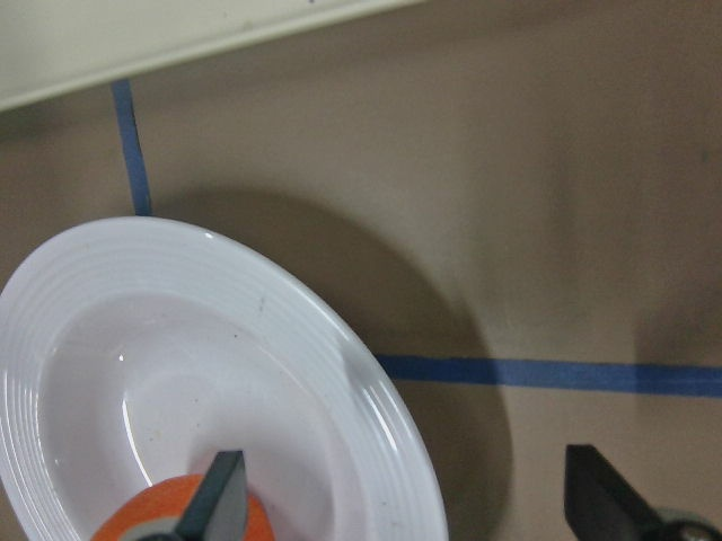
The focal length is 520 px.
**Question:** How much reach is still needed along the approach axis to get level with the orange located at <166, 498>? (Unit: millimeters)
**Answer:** 39

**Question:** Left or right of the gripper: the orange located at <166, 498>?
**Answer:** left

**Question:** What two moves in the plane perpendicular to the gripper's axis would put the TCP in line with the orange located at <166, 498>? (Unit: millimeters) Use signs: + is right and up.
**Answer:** -88, -35

